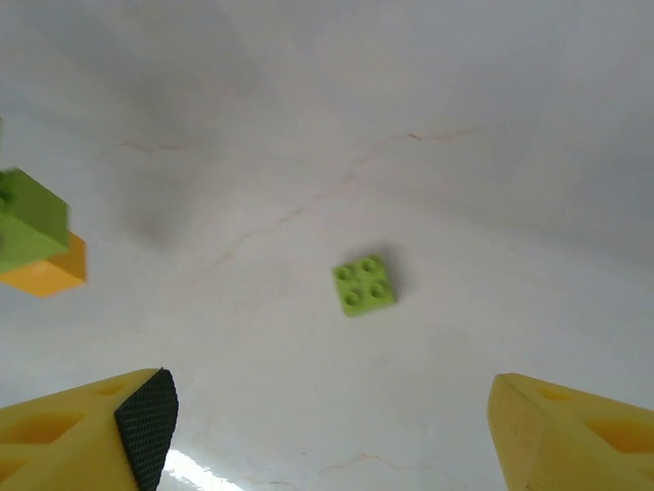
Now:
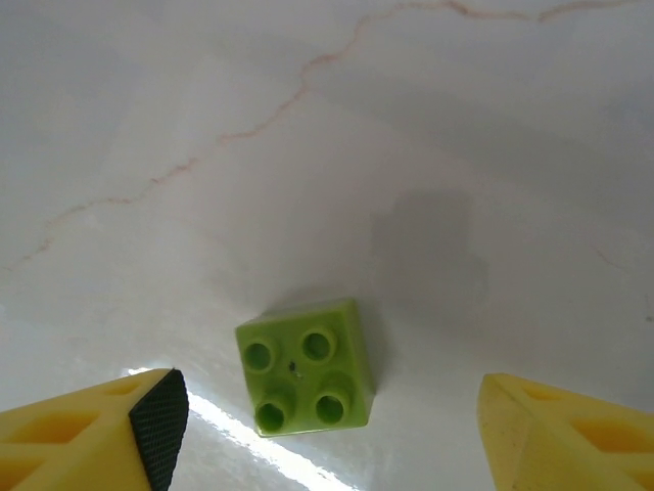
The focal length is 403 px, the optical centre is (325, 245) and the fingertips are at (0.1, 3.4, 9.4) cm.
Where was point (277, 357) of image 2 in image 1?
[351, 274]
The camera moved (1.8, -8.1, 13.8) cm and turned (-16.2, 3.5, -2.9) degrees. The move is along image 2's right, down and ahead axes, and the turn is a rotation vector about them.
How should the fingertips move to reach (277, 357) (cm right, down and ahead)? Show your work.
Same point in image 1: (351, 274)
Lens distortion: small
With the camera's turn undone = (351, 274) rotated by (16.2, -3.5, 2.9) degrees = (328, 159)
Disparity in y = 159 - 357 = -198 px
Pixels from centre = 159 - 245 = -86 px
Depth = (focal length * move down - pixels from centre * move ahead) / disparity = (403 * (-8.1) - (-86) * 13.8) / (-198) = (-3264.3 - (-1186.8)) / (-198) = -2077.5 / (-198) = 10.5 cm
Right of the camera = (x - centre x) * depth / focal length = (277 - 325) * 10.5 / 403 = -1.3 cm
Down from the camera = (y - centre y) * depth / focal length = (357 - 245) * 10.5 / 403 = 2.9 cm
From the fingertips = (right, down, depth) - fingertips = (-1.3, 2.9, 10.5) - (0.1, 3.4, 9.4) = (-1.4, -0.5, 1.1) cm
Between the fingers? maybe
